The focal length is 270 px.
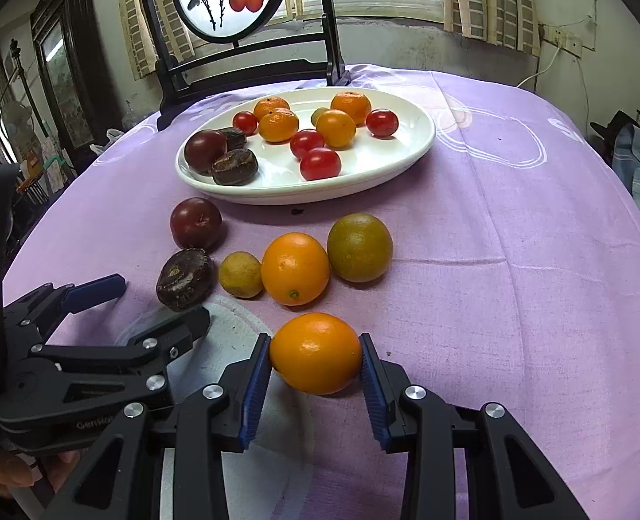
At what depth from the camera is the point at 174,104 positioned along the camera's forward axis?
0.445m

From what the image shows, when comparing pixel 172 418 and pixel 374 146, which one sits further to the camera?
pixel 374 146

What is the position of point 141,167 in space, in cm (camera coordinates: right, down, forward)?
(-25.1, -13.4, 31.1)

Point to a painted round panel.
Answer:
(229, 0)

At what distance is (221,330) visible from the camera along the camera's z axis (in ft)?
0.479

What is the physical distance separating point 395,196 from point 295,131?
0.441ft

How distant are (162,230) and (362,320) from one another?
18.6 cm

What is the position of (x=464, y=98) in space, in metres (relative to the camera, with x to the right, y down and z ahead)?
(0.217, -0.245, 0.316)

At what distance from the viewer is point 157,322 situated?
0.155 m

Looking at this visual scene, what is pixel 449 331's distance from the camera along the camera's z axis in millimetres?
129

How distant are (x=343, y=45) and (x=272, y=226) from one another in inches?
38.85

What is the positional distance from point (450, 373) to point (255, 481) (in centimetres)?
10.7

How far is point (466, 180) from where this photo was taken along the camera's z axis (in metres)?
0.204

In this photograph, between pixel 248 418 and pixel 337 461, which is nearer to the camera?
pixel 248 418

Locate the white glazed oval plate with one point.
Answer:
[402, 157]

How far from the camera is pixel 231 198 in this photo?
7.12 inches

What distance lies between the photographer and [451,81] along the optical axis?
0.366 m

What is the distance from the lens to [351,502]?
0.272 ft

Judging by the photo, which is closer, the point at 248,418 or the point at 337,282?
the point at 248,418
